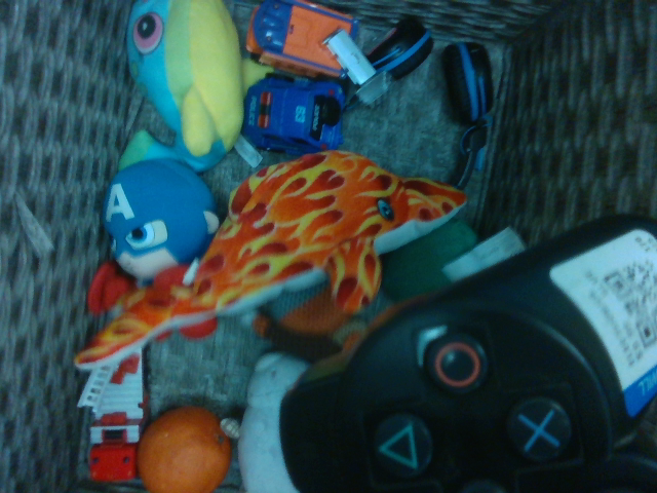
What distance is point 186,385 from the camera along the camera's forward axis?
0.423 m

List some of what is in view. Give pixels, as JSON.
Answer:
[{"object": "blue-yellow fish", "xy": [195, 73]}, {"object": "gamepad", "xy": [482, 379]}]

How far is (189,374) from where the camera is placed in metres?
0.422

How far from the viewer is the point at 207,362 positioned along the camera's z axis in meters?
0.421
